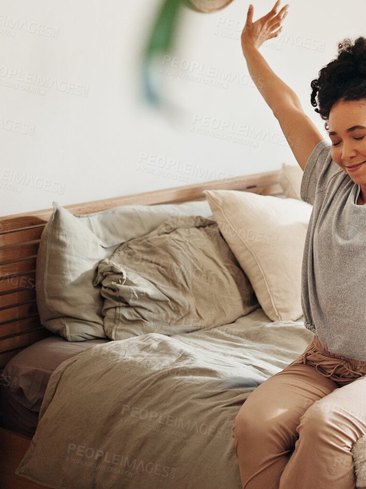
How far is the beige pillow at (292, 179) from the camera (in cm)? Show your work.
Edges: (290, 164), (290, 198)
Actual span ≈ 13.4 cm
Span in pixels = 198 - 164 = 34 px
Focal length ≈ 710 px
Depth = focal length * actual span / span in pixels = 710 * 13.4 / 34 = 279.8 cm
